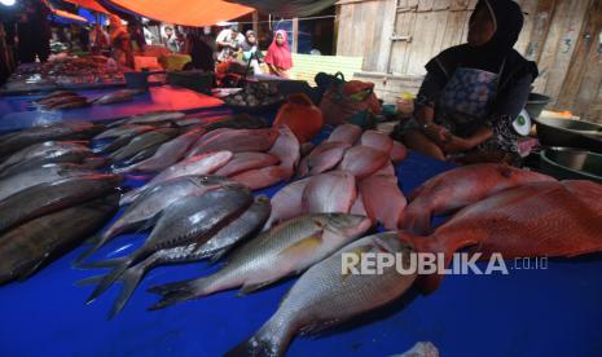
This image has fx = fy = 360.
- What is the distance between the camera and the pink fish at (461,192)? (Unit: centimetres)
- 94.1 cm
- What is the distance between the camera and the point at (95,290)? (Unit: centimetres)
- 71.2 cm
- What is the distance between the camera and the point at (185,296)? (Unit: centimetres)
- 70.2 cm
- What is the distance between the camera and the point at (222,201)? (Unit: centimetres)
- 85.3 cm
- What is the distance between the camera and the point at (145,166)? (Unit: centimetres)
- 118.9 cm
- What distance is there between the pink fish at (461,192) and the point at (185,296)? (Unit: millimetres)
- 716 mm
